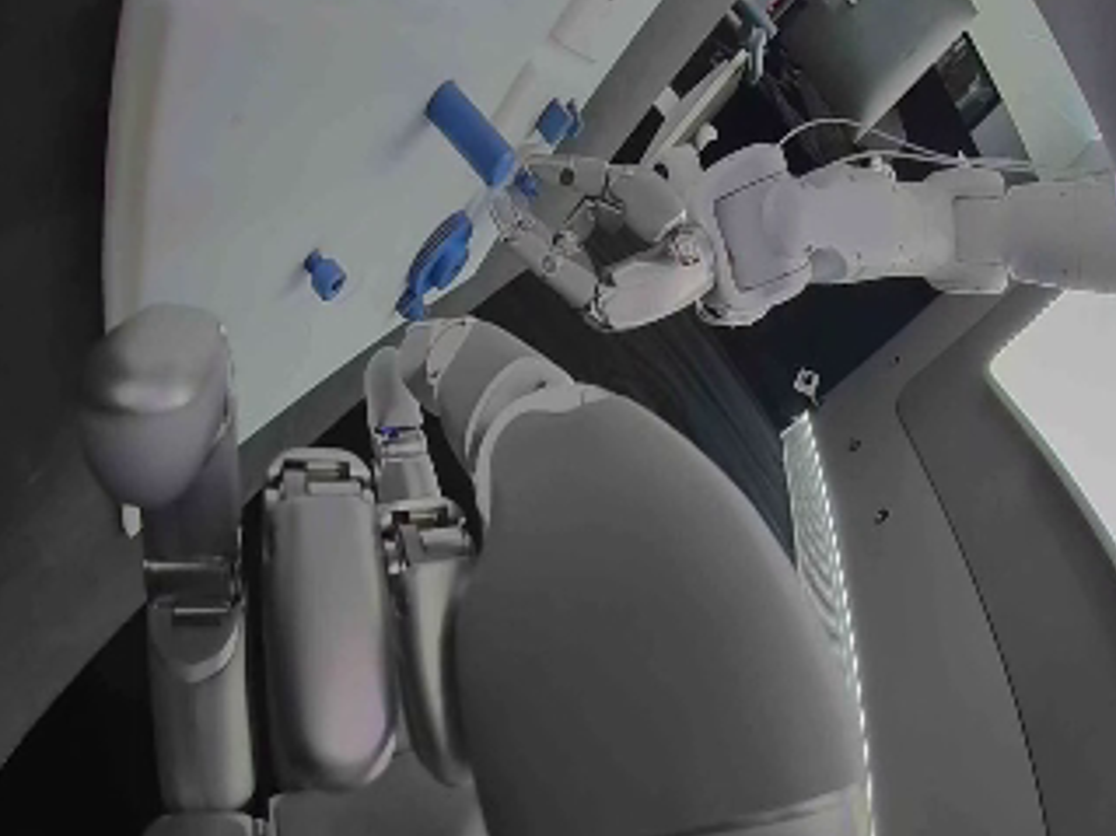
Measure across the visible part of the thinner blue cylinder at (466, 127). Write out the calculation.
Physical span ≈ 4.1 cm
Opposite edges: (434, 92), (509, 175)
Apparent span = √((509 - 434)² + (175 - 92)²) = 112 px
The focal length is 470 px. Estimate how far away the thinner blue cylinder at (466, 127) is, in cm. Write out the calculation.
Distance = focal length · physical span / apparent span = 470 · 4.1 / 112 = 17.2 cm
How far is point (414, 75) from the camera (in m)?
0.146
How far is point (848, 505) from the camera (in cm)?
216.6
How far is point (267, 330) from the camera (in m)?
0.182
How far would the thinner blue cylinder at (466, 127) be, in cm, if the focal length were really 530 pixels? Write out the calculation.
Distance = focal length · physical span / apparent span = 530 · 4.1 / 112 = 19.4 cm
